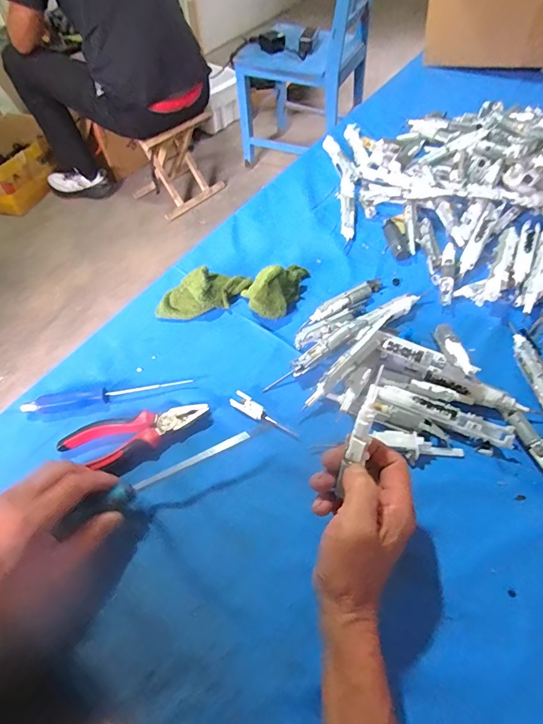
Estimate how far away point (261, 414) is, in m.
0.439
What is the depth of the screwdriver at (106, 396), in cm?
46.9
